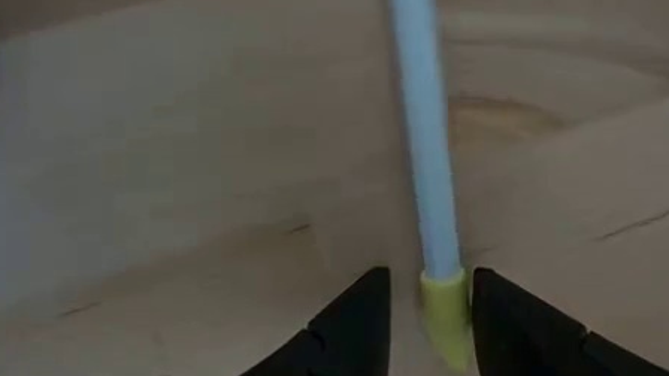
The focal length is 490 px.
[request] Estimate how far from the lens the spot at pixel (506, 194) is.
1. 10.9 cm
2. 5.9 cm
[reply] 1
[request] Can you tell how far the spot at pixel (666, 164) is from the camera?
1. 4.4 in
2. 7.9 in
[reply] 1
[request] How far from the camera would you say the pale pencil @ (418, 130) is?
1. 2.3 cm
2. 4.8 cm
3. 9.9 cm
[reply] 3
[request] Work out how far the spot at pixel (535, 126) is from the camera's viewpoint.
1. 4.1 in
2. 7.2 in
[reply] 1
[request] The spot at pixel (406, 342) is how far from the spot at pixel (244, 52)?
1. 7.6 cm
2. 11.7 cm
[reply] 1
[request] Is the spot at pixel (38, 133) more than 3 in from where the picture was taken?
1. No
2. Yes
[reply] 2
